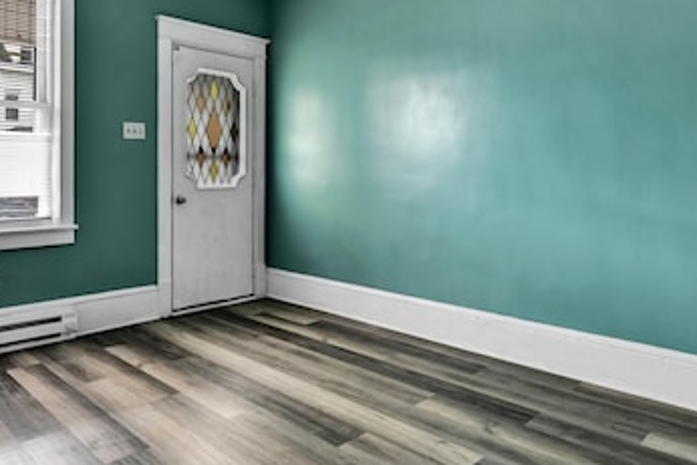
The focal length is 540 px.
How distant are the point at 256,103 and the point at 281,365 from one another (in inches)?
94.2

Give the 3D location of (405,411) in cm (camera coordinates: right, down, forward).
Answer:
(24, 82, 270)

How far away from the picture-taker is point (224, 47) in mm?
4257

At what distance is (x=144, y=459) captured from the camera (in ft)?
6.96

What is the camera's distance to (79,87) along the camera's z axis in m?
3.38

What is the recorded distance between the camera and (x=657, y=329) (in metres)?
2.99

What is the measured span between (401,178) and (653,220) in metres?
1.52

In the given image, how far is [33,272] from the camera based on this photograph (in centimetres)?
329

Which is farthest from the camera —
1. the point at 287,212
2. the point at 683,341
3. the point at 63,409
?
the point at 287,212

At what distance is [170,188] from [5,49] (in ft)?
4.83

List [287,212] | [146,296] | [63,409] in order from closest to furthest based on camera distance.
[63,409] → [146,296] → [287,212]

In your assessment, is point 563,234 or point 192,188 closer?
point 563,234

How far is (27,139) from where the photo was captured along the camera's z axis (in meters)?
3.19

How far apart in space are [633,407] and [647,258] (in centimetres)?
72

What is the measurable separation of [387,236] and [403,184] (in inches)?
15.9

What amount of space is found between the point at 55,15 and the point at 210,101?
1.37m

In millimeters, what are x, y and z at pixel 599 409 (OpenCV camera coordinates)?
(1145, 811, 2840)

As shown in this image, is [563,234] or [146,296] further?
[146,296]

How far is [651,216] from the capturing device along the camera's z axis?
2.96 meters

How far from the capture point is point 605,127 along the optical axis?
9.97ft

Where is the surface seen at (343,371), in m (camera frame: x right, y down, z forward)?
(-0.06, 0.76, 3.17)

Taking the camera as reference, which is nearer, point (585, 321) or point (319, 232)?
point (585, 321)

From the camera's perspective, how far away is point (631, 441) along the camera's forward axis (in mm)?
2545
